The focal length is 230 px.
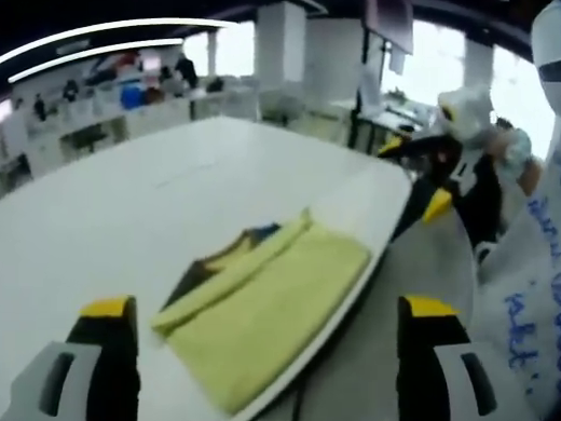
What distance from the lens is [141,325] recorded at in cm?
25.9

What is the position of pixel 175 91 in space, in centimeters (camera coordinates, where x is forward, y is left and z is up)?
(234.5, 128.4, 147.5)

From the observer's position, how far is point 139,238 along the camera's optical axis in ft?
1.342

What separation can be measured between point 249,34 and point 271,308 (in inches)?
219.10

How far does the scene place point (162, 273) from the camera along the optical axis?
13.66 inches

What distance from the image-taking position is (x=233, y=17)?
152.63 inches

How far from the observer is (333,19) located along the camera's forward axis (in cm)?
356.7

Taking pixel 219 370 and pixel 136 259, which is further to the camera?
pixel 136 259

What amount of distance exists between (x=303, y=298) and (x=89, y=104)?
2503mm

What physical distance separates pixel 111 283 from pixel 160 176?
1.349 ft

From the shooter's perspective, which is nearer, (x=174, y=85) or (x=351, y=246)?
(x=351, y=246)

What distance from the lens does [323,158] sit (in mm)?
822

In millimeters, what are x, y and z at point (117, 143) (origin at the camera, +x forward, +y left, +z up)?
(2342, 2120, 872)

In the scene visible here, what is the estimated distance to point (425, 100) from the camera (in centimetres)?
309.8

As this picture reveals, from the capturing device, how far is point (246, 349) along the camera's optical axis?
26.0 cm

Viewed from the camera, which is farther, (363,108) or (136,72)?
(136,72)

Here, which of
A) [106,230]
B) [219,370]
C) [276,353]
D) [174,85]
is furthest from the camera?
[174,85]

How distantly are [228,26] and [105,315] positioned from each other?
6.174 m

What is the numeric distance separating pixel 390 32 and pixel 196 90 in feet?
9.457

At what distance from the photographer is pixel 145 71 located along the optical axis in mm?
3744

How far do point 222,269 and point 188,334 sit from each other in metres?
0.132

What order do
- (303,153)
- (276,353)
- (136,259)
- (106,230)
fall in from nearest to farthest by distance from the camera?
1. (276,353)
2. (136,259)
3. (106,230)
4. (303,153)

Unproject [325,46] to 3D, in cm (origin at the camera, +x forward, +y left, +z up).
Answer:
(397.2, -103.0, 349.9)
